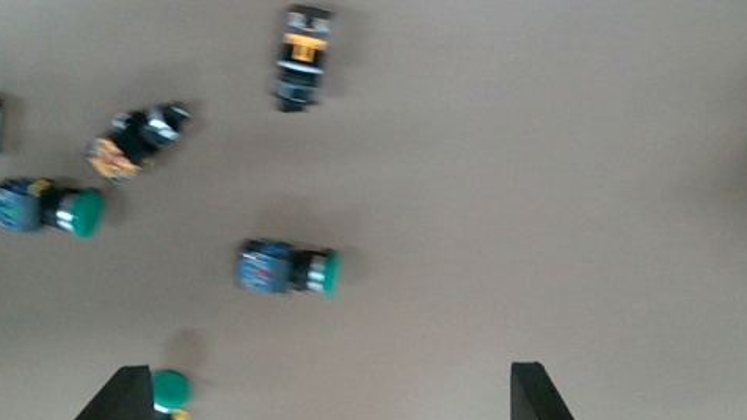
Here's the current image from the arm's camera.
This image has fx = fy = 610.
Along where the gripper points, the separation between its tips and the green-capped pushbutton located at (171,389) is 349 mm.
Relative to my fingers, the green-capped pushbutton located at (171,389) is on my left.
